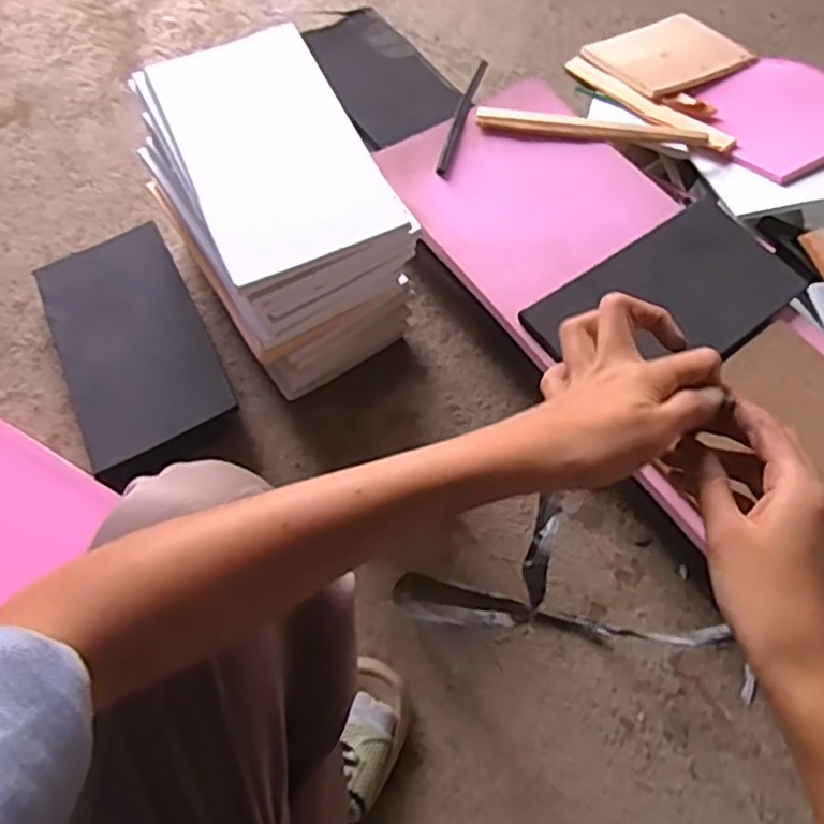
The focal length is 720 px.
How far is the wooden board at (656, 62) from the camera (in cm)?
102.8
